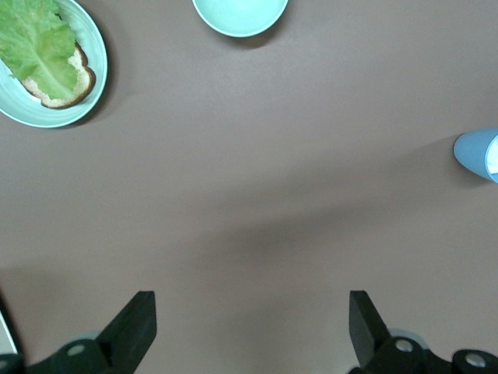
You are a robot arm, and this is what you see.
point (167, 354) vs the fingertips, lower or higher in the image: lower
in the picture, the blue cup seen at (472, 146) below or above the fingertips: above
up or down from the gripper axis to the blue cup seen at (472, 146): up
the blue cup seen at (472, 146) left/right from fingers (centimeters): right by 29.1
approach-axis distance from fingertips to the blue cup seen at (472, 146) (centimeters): 30.8
